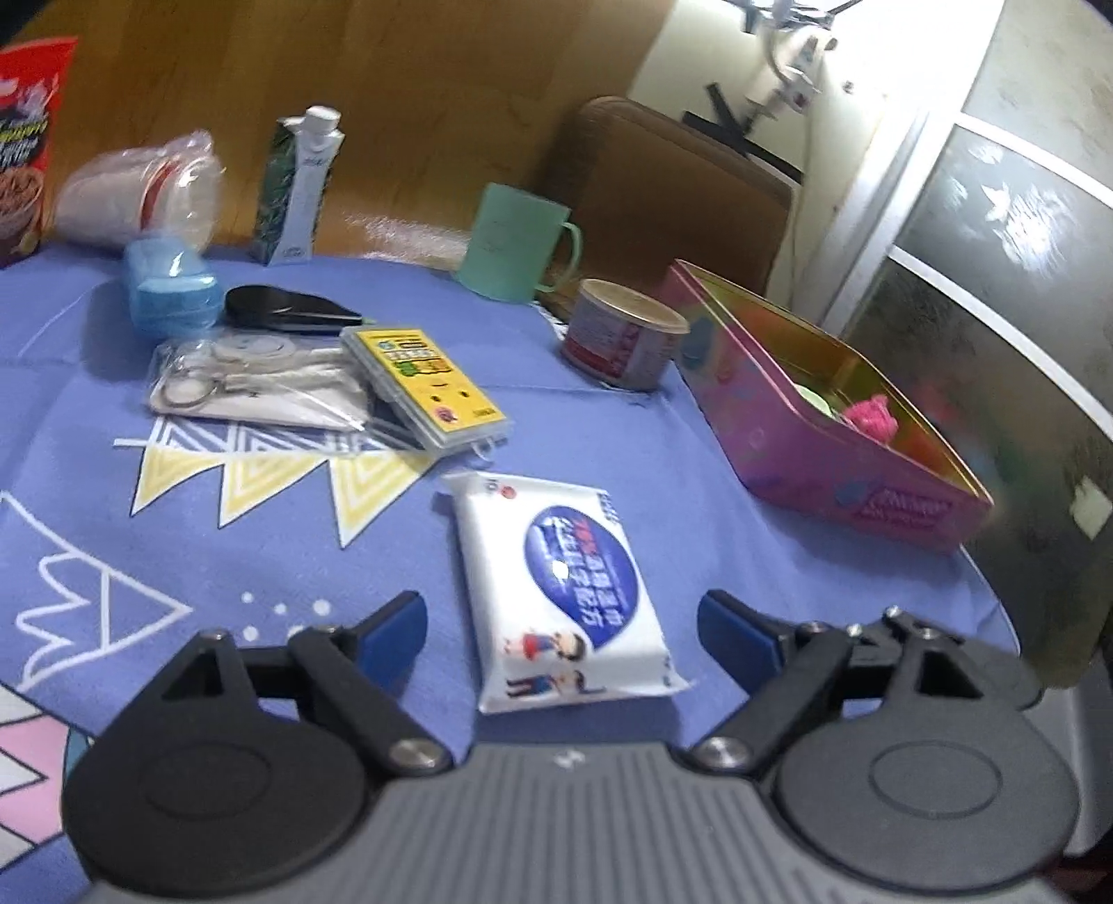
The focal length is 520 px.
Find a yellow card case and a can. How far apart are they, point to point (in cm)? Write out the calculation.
Yellow card case: pixel (425, 376), depth: about 24.0 cm
Can: pixel (620, 334), depth: about 34.0 cm
Offset across the image: about 11.4 cm
Depth offset = 34.0 - 24.0 = 10.0 cm
Distance = sqrt(offset across the image^2 + depth offset^2) = sqrt(11.4^2 + 10.0^2) = 15.2 cm
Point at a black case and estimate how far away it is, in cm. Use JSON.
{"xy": [285, 310], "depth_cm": 24.7}
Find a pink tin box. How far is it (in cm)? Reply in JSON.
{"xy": [821, 425], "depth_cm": 28.3}
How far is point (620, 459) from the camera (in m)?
0.280
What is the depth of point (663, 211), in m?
0.521
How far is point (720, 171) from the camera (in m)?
0.511
